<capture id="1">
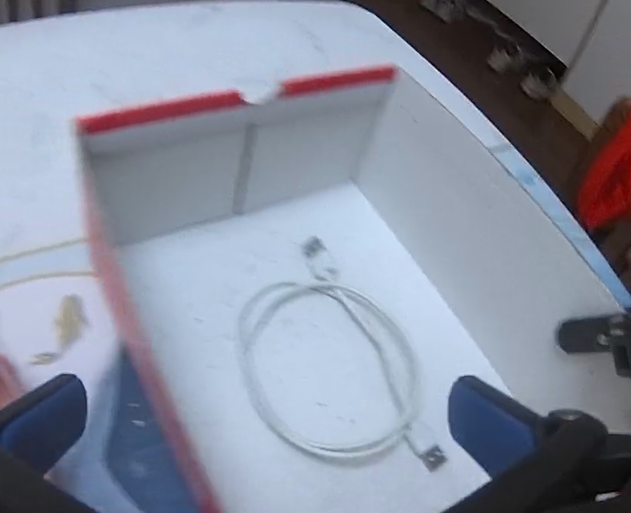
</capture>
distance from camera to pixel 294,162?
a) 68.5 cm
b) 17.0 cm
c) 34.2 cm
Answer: c
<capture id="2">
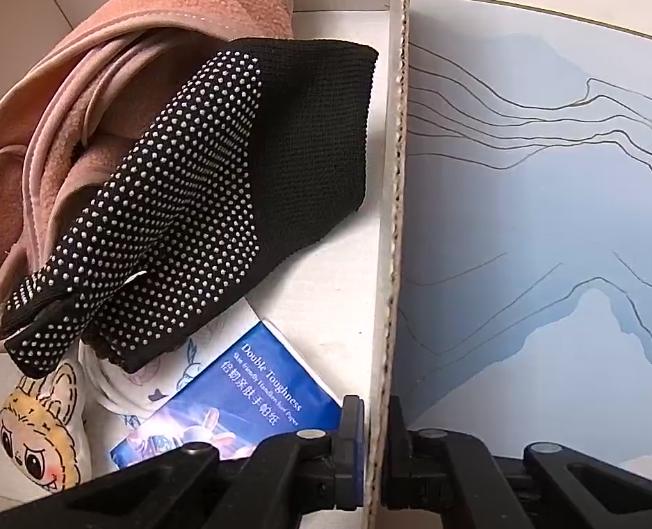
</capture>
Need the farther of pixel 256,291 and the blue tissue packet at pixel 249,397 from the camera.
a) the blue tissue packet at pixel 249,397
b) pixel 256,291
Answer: b
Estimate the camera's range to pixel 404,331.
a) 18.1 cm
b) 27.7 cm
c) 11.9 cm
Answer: a
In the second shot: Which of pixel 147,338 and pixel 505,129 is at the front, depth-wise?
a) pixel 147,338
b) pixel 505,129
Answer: a
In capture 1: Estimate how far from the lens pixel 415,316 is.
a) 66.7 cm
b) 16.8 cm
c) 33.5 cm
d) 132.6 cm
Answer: c
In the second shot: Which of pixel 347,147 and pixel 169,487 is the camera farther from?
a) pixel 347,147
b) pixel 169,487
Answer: a
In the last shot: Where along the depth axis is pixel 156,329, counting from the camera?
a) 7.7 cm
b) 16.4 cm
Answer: b
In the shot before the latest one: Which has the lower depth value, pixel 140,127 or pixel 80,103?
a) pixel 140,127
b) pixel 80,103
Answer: a
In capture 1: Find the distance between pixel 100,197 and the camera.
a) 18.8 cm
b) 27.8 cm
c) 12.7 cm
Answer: b
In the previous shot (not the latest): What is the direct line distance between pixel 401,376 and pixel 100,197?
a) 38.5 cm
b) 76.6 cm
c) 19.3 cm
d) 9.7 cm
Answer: c
